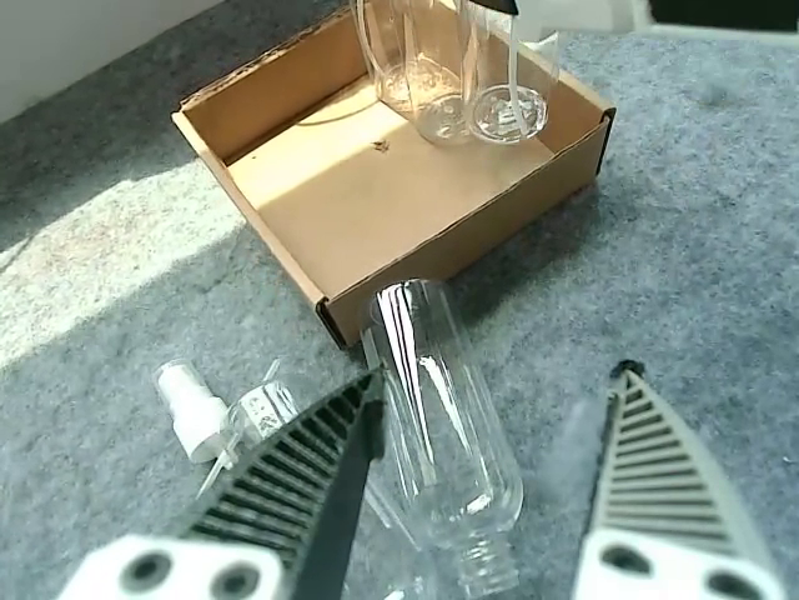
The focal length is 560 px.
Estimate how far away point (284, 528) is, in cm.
8.7
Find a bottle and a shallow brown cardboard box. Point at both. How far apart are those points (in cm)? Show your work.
Bottle: at (462, 490), depth ~ 21.1 cm
Shallow brown cardboard box: at (362, 206), depth ~ 28.5 cm
Gap in the image plane ~ 12.6 cm
Depth gap = 28.5 - 21.1 = 7.4 cm
Straight-line distance = sqrt(gap in the image plane**2 + depth gap**2) = sqrt(12.6**2 + 7.4**2) = 14.6 cm
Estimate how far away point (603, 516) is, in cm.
8.4
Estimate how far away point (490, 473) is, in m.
0.213
